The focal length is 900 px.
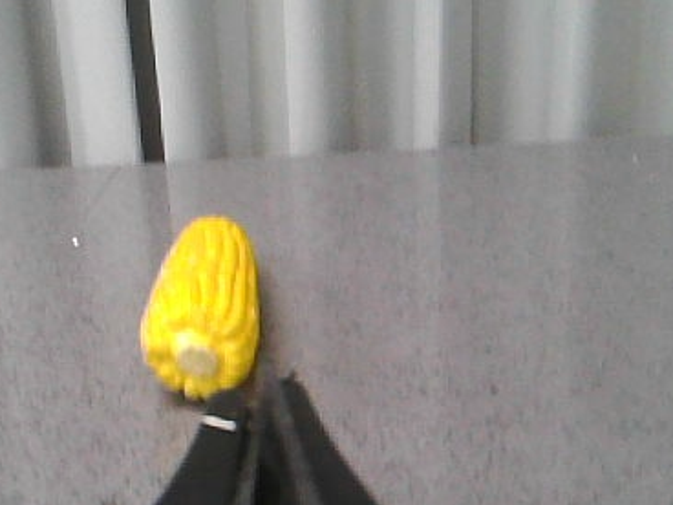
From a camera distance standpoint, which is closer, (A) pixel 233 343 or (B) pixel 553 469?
(B) pixel 553 469

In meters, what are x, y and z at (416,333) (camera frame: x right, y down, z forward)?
(0.038, 0.039, 0.447)

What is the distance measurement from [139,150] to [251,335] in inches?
17.61

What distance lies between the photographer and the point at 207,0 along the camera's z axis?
742 millimetres

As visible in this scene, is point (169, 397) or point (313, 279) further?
point (313, 279)

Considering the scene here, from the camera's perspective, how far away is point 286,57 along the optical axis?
0.74m

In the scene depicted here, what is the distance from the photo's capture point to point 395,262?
0.54 m

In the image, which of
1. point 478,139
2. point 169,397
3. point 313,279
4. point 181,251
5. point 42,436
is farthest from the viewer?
point 478,139

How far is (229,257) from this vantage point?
0.44 meters

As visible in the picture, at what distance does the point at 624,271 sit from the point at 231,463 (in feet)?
1.49

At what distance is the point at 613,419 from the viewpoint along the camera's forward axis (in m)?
0.37

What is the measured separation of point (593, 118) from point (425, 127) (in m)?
0.14

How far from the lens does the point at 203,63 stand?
2.470 feet

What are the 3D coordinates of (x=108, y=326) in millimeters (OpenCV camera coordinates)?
(-119, 39, 463)

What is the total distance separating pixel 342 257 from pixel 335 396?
6.58 inches

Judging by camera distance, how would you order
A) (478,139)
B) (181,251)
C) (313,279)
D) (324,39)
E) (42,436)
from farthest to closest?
(478,139)
(324,39)
(313,279)
(181,251)
(42,436)

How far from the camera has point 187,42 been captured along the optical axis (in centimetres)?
74.2

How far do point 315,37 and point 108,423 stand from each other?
1.453 ft

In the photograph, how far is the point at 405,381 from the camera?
403 mm

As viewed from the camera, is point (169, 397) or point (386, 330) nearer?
point (169, 397)

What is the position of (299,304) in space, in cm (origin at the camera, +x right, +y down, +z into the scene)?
(-2.0, 2.8, 48.4)

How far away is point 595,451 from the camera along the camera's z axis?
35.3 cm

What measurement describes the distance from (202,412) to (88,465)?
0.05 metres
